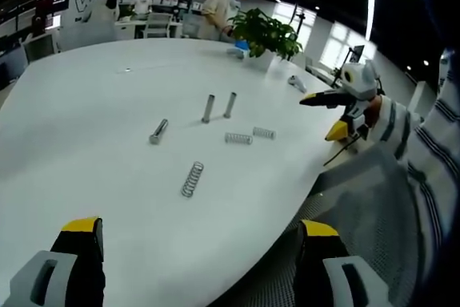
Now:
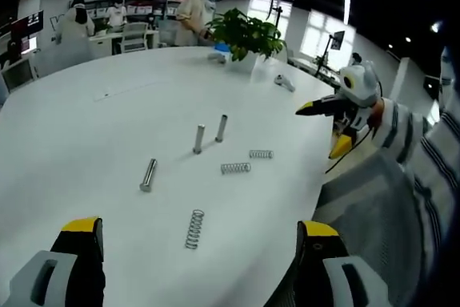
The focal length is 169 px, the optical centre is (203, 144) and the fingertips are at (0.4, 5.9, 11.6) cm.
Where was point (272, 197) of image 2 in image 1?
[269, 169]
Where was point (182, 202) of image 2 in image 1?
[185, 156]
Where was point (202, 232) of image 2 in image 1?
[199, 183]
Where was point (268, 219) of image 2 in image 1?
[263, 186]
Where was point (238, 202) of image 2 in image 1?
[236, 166]
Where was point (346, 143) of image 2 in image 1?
[342, 127]
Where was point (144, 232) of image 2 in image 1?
[145, 175]
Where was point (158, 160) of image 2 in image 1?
[169, 121]
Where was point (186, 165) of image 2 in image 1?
[193, 130]
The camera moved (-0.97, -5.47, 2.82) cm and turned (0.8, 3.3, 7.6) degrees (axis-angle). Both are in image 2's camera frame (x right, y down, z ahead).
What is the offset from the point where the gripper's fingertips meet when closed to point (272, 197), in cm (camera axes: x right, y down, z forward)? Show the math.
In image 1: (269, 169)
Lens distortion: too large to triangulate
Depth by eye ≈ 25.7 cm
Right of the camera ≈ 11.5 cm
Down from the camera ≈ 9.0 cm
Offset = (right, down, depth) − fingertips = (11.5, 9.0, 25.7) − (0.4, 5.9, 11.6) = (11.1, 3.1, 14.1) cm
Would closing now pinch that exact spot? no
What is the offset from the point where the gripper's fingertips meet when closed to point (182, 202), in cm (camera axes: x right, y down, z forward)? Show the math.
In image 1: (185, 156)
Lens distortion: small
With the camera's turn undone = (185, 156) rotated by (-0.8, -3.3, -7.6) degrees = (177, 161)
Disparity in y = 161 − 202 = -41 px
Pixels from centre = 161 − 144 = 17 px
Depth = (focal length × move down − pixels from centre × move ahead) / disparity = (169 × (-5.47) − 17 × 2.82) / (-41) = (-924.43 − 47.94) / (-41) = -972.37 / (-41) = 23.7 cm
Right of the camera ≈ -3.1 cm
Down from the camera ≈ 8.6 cm
Offset = (right, down, depth) − fingertips = (-3.1, 8.6, 23.7) − (0.4, 5.9, 11.6) = (-3.5, 2.7, 12.1) cm
Would closing now pinch that exact spot? no
